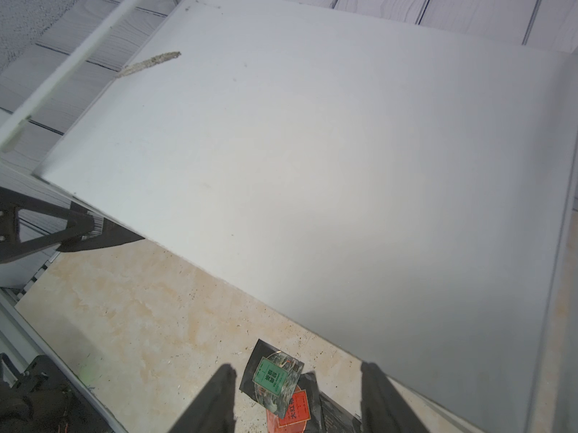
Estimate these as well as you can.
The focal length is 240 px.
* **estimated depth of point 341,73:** 0.159 meters
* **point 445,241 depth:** 0.110 meters
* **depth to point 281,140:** 0.146 meters
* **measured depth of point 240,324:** 0.432 meters
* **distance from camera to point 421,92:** 0.144 meters
